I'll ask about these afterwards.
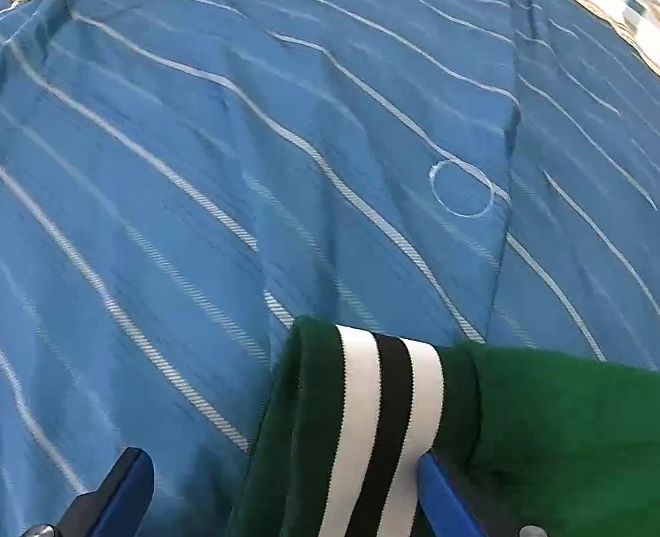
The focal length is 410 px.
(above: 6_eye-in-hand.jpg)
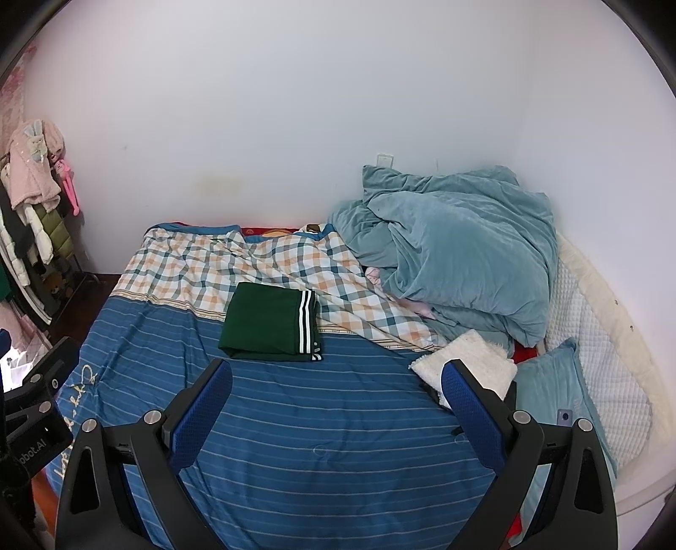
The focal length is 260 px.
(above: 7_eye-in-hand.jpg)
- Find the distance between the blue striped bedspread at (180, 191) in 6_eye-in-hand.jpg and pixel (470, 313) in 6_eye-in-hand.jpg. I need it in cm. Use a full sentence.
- Measured in 3D, the distance from the blue striped bedspread at (180, 191) in 6_eye-in-hand.jpg to pixel (470, 313) in 6_eye-in-hand.jpg is 14 cm.
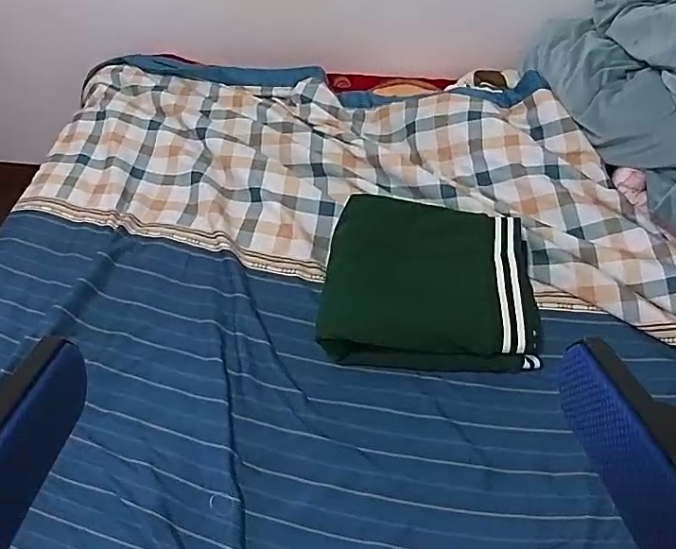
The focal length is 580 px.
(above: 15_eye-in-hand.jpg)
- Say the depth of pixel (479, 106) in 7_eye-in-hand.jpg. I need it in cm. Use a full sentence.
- Pixel (479, 106) in 7_eye-in-hand.jpg has a depth from the camera of 101 cm.
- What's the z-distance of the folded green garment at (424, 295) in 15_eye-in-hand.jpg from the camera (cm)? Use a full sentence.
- The picture puts the folded green garment at (424, 295) in 15_eye-in-hand.jpg at a depth of 79 cm.
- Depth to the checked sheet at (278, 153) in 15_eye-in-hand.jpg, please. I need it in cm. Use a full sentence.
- The range from the camera to the checked sheet at (278, 153) in 15_eye-in-hand.jpg is 110 cm.
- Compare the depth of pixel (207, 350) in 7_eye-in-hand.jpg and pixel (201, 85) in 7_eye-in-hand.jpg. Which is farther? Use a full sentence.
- Between pixel (207, 350) in 7_eye-in-hand.jpg and pixel (201, 85) in 7_eye-in-hand.jpg, the object deeper in the scene is pixel (201, 85) in 7_eye-in-hand.jpg.
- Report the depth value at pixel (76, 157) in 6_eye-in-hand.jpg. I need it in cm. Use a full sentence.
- Looking through the camera, pixel (76, 157) in 6_eye-in-hand.jpg is about 18 cm away.
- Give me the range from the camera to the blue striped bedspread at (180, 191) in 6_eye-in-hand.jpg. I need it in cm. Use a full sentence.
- The blue striped bedspread at (180, 191) in 6_eye-in-hand.jpg sits 18 cm from the camera.
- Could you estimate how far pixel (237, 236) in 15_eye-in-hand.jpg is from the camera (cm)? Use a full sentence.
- Pixel (237, 236) in 15_eye-in-hand.jpg is at a depth of 97 cm.
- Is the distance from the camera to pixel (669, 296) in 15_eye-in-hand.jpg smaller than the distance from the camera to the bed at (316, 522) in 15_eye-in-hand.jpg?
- no
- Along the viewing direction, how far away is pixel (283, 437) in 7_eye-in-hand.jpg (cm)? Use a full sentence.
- In camera coordinates, pixel (283, 437) in 7_eye-in-hand.jpg has a depth of 58 cm.
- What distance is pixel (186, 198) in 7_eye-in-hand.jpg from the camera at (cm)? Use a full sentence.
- The scene depth at pixel (186, 198) in 7_eye-in-hand.jpg is 125 cm.
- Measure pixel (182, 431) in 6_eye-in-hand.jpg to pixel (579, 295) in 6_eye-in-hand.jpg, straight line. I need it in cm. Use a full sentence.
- Measured in 3D, the distance from pixel (182, 431) in 6_eye-in-hand.jpg to pixel (579, 295) in 6_eye-in-hand.jpg is 20 cm.
